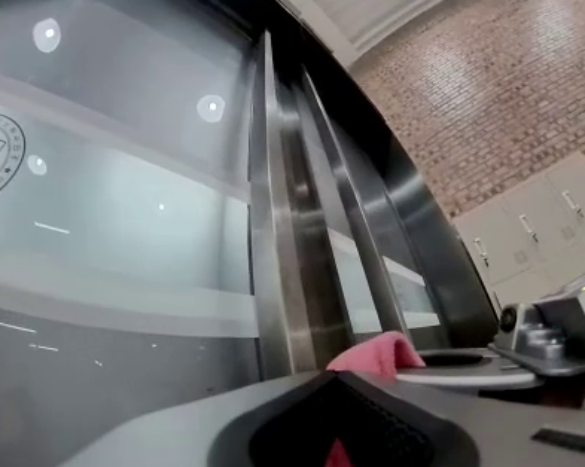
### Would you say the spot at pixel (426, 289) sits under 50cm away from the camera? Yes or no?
no

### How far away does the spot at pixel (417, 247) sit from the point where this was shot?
about 105.7cm

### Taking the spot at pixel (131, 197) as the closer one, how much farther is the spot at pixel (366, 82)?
about 254.3cm

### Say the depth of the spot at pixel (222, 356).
about 19.8cm

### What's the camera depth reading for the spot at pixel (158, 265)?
about 20.7cm

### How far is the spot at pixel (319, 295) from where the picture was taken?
about 34.1cm

